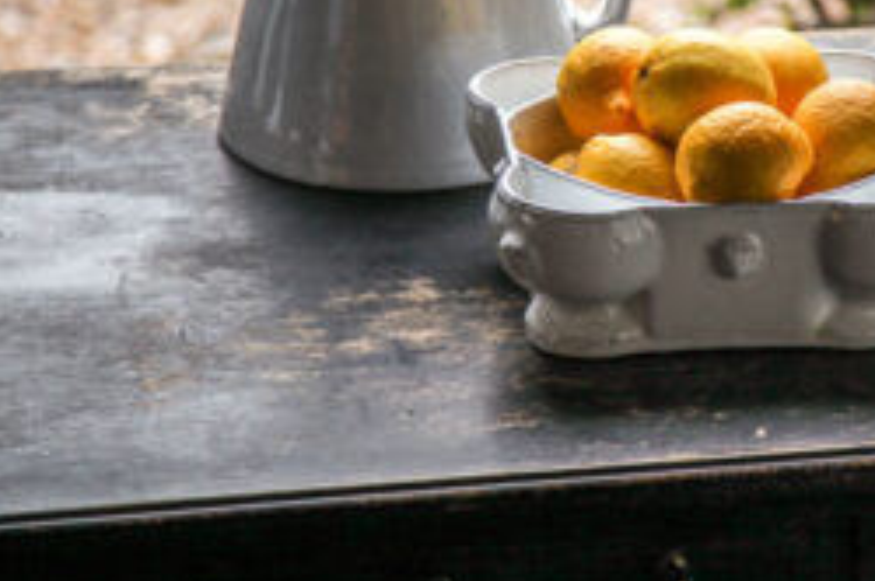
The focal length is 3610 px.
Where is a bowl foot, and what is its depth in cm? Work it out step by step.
Location: (582, 330)
Edge pixels: (526, 320), (645, 337)
Size in the image = sqrt((645 - 526)^2 + (337 - 320)^2) = 120 px
Actual size ≈ 5.5 cm
Distance from the camera = focal length * actual size / size in the image = 3610 * 5.5 / 120 = 165.5 cm
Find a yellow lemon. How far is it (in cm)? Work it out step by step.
Location: (743, 155)
Edge pixels: (677, 162), (806, 148)
Size in the image = sqrt((806 - 677)^2 + (162 - 148)^2) = 130 px
Actual size ≈ 5.9 cm
Distance from the camera = focal length * actual size / size in the image = 3610 * 5.9 / 130 = 163.8 cm
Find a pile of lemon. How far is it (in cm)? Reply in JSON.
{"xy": [719, 117], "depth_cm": 163.2}
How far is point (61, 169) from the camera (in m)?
1.835
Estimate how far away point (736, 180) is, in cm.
162.6
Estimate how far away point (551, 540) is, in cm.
159.6
